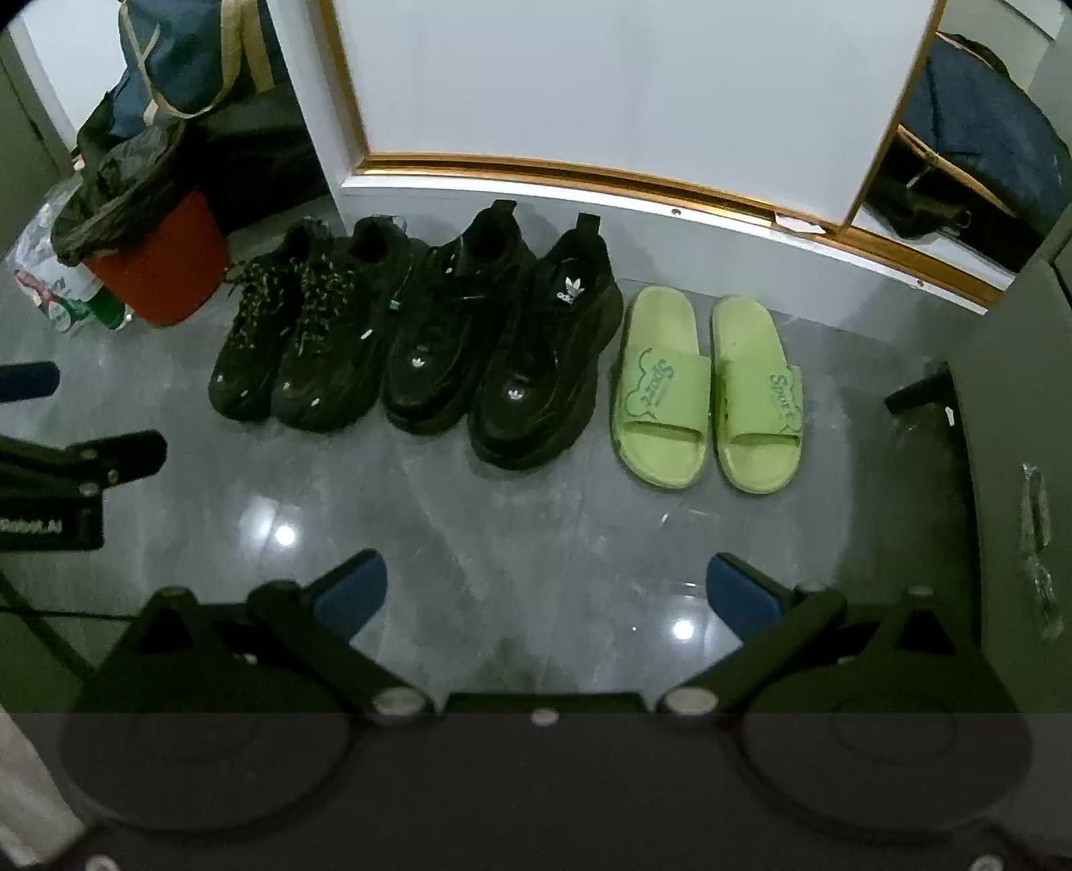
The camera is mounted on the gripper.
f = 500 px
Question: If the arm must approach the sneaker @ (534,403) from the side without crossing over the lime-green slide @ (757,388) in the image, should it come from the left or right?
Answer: Left

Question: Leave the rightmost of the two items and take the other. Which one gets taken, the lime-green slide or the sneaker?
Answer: The sneaker

